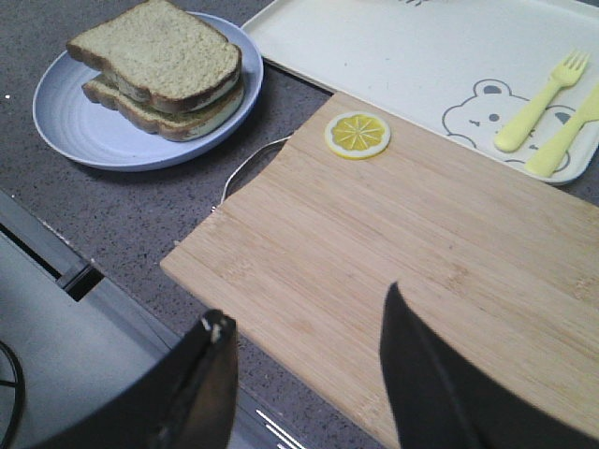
* **farther-by the surface at (36,282) vs the bread at (156,49):** 36 inches
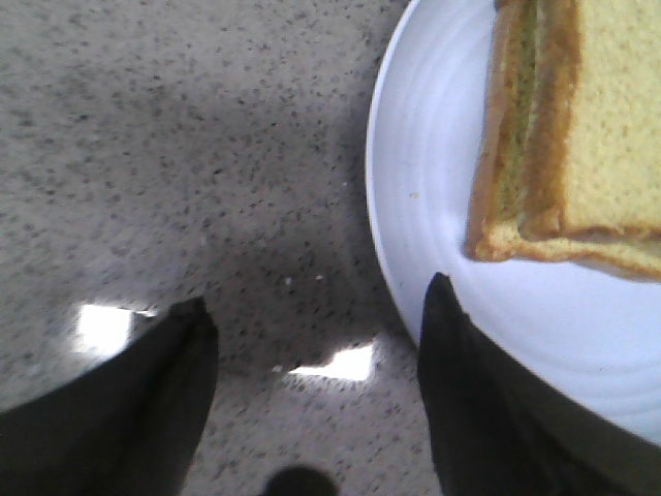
* **farther-by the surface at (226,217) vs the sandwich at (578,135):** 2 inches
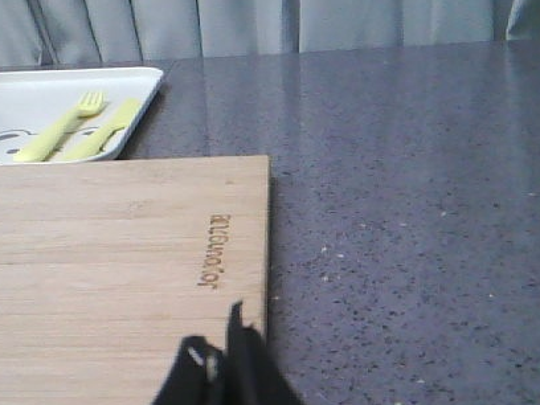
* **farther-by the surface at (15,207) vs the cutting board at (31,286):** 3 inches
